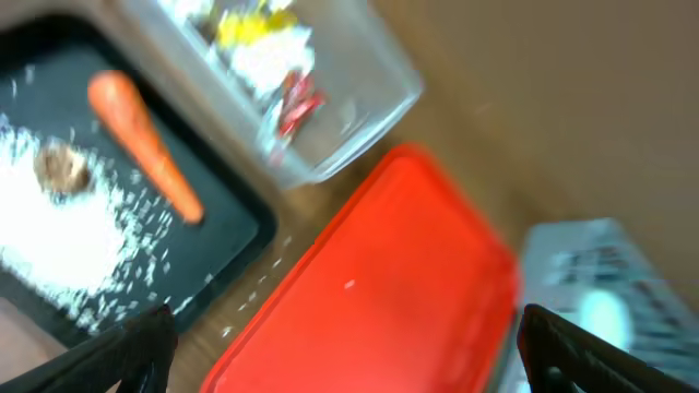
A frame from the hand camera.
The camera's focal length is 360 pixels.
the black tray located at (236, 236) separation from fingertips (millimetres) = 289
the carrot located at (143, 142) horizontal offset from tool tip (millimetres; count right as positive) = -183
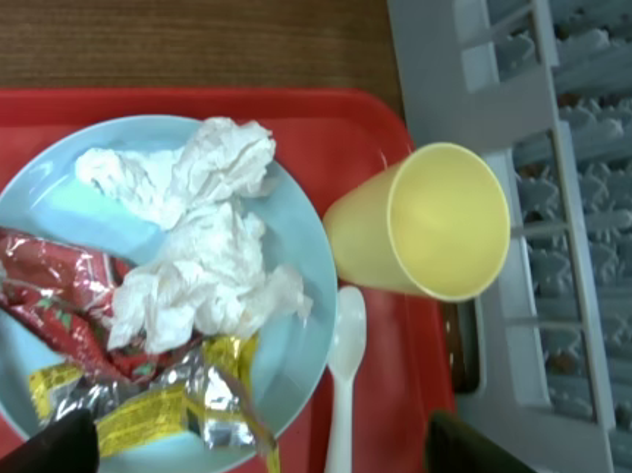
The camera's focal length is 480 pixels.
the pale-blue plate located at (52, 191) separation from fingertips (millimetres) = 179
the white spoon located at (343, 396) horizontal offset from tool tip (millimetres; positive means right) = 47
